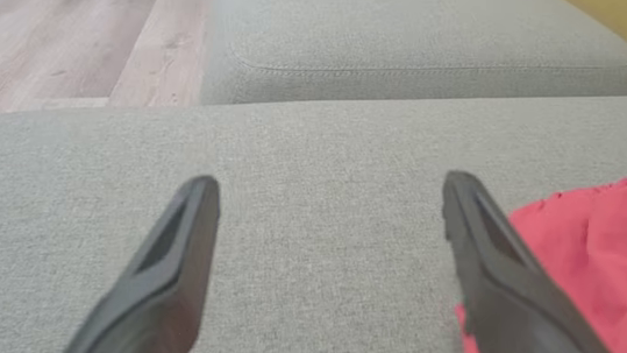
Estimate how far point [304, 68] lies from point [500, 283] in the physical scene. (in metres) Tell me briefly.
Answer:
Just about 0.577 m.
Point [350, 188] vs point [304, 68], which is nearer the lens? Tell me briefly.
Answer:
Going with point [350, 188].
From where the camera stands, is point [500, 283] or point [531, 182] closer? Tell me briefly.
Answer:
Closer: point [500, 283]
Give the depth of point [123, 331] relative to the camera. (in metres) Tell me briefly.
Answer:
0.075 m, roughly.
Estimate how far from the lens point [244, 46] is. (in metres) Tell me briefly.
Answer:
0.676 m.
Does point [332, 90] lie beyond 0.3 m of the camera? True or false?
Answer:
true
